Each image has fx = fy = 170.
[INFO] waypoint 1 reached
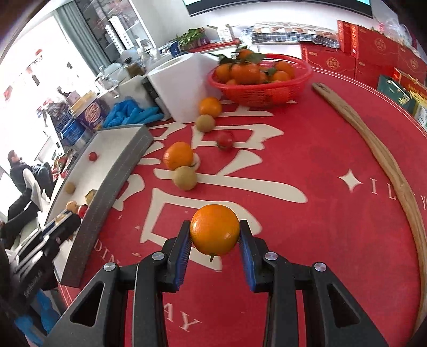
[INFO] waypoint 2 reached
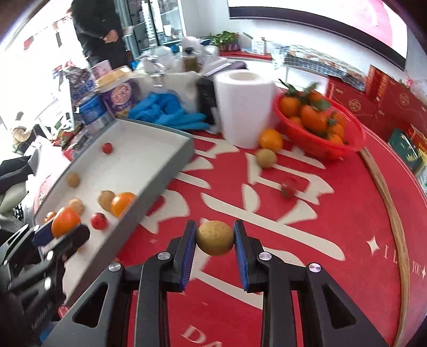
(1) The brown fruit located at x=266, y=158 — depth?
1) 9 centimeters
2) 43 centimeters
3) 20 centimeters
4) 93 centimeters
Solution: 3) 20 centimeters
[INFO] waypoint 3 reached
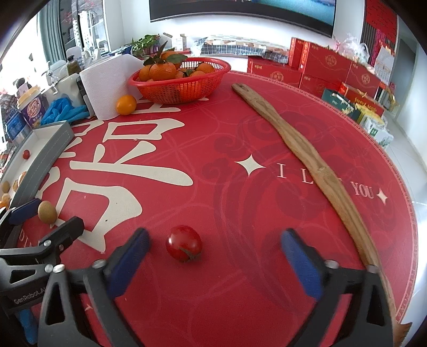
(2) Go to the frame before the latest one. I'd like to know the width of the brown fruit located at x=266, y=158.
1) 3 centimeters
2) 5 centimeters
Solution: 1) 3 centimeters
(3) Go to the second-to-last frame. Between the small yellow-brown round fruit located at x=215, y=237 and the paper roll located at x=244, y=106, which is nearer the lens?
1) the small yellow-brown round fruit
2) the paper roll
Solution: 1) the small yellow-brown round fruit
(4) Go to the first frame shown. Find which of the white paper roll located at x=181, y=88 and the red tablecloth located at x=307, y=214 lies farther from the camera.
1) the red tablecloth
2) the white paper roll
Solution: 2) the white paper roll
